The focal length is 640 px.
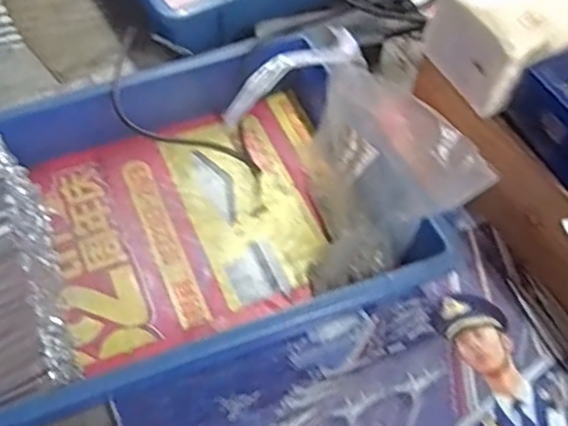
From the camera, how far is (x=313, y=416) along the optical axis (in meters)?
0.513

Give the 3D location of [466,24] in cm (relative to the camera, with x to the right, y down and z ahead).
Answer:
(14.1, -14.8, 53.7)

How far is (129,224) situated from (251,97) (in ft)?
0.707

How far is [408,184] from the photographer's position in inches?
20.32

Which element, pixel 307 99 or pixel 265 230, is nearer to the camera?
pixel 265 230

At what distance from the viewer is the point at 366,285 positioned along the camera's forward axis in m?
0.517

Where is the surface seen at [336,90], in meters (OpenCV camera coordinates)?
(0.040, -0.099, 0.532)

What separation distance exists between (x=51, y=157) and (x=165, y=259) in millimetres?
163

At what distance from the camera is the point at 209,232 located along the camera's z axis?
0.585 m

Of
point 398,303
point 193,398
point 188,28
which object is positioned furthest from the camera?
point 188,28

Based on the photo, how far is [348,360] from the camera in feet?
1.775

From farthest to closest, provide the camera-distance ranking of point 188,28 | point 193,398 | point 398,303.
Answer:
point 188,28, point 398,303, point 193,398

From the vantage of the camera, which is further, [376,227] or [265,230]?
[265,230]

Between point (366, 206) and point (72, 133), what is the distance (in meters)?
0.288

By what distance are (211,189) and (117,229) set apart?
98mm

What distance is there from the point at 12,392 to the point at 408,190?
0.333 meters

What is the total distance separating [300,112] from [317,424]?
12.81 inches

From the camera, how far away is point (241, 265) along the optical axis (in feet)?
1.894

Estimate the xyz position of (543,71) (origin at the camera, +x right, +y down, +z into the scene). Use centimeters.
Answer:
(18.9, -10.5, 51.6)

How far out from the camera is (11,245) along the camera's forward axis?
476 millimetres

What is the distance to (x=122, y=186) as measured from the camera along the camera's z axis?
23.81 inches

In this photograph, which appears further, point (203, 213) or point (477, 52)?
point (203, 213)

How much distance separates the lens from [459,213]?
0.625 m
